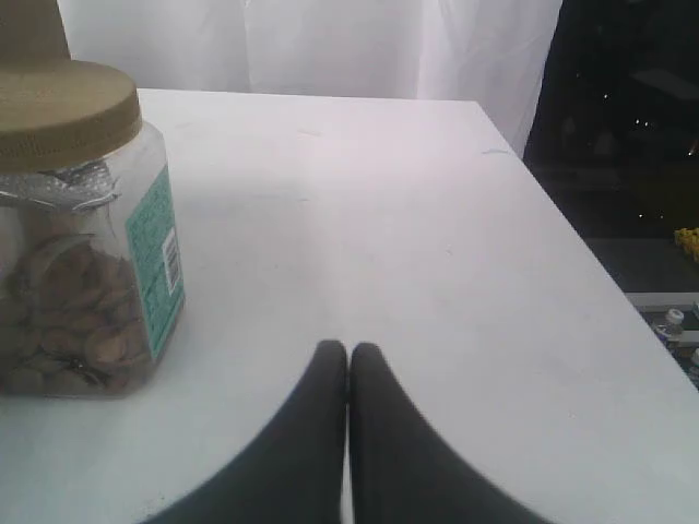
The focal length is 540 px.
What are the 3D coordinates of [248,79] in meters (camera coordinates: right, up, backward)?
(-0.145, 0.233, -0.788)

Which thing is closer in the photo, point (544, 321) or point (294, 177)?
point (544, 321)

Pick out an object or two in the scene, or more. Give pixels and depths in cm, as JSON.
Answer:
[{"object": "jar", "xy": [76, 218], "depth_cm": 24.3}]

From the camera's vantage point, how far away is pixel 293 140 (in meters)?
0.602

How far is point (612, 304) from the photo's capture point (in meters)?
0.393

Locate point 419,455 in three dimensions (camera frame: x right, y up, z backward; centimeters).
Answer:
(1.0, -3.0, -7.4)

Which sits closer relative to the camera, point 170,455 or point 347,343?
point 170,455

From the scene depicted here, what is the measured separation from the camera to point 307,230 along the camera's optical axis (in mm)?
454

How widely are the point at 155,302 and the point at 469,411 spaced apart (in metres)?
0.189

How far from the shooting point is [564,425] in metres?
0.304

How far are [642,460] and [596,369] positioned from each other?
0.207ft

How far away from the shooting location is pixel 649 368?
0.343 meters

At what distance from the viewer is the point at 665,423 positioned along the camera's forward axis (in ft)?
1.011

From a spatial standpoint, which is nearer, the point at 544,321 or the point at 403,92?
the point at 544,321

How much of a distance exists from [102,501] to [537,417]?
9.08 inches

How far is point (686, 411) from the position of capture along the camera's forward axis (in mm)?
315

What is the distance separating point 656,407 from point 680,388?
2.7 cm

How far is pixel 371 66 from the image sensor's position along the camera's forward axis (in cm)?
79.1
